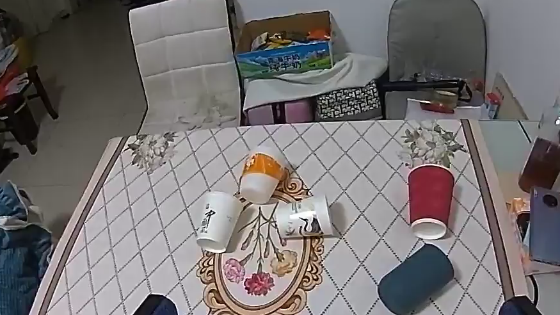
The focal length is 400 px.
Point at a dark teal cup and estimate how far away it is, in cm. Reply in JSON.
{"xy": [416, 279], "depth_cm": 54.8}
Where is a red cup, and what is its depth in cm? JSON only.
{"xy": [429, 200], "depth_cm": 63.8}
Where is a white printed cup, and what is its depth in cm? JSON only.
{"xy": [308, 217], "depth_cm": 63.4}
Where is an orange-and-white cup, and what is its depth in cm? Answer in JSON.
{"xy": [261, 175], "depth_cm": 69.7}
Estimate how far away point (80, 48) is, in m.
2.99
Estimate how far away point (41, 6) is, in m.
3.40
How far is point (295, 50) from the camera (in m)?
1.29
